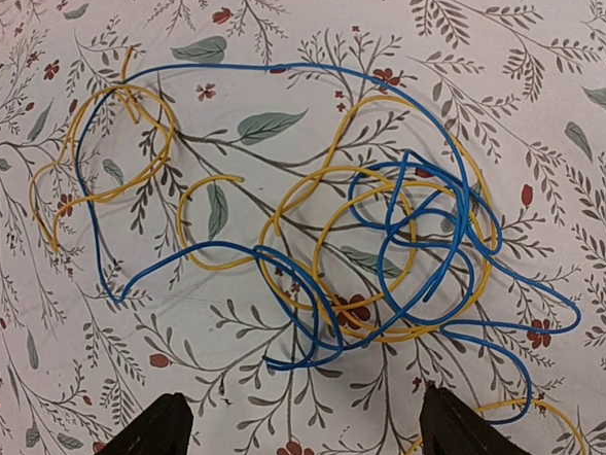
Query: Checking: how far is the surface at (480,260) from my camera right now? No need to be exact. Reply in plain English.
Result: In this image, the depth of the surface at (480,260) is roughly 14cm.
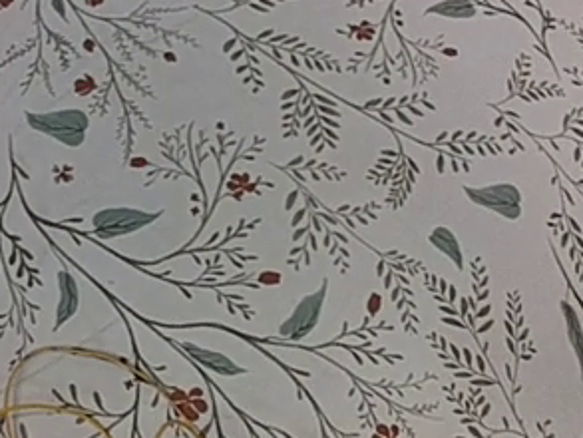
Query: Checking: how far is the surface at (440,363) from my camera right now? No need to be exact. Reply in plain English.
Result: In this image, the depth of the surface at (440,363) is roughly 31cm.
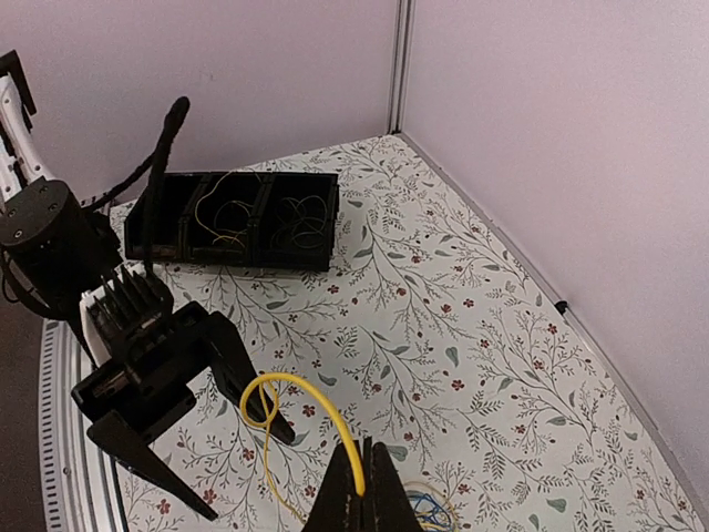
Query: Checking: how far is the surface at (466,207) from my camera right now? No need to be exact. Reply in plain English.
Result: In this image, the depth of the surface at (466,207) is roughly 72cm.
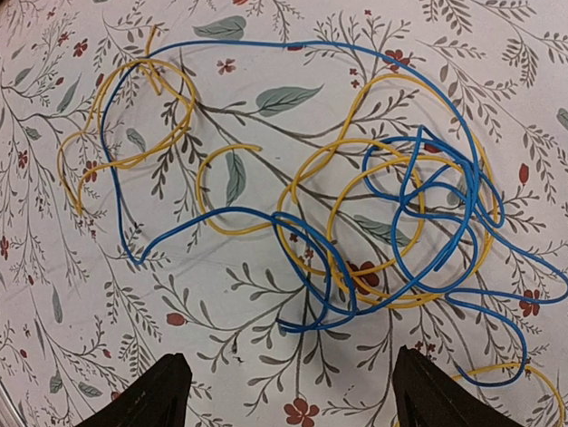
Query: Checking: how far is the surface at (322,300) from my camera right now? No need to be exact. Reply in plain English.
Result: In this image, the depth of the surface at (322,300) is roughly 13cm.
